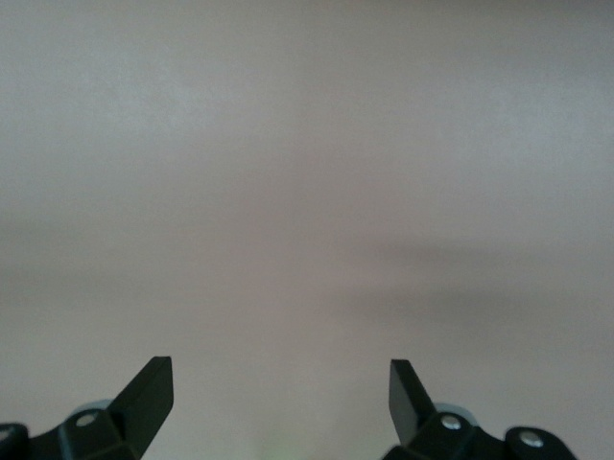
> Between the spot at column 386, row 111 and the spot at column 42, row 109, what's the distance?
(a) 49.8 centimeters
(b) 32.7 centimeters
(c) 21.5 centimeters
(a)
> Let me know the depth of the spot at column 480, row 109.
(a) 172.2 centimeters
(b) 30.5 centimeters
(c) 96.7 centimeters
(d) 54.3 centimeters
(d)
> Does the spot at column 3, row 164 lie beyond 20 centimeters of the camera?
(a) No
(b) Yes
(b)
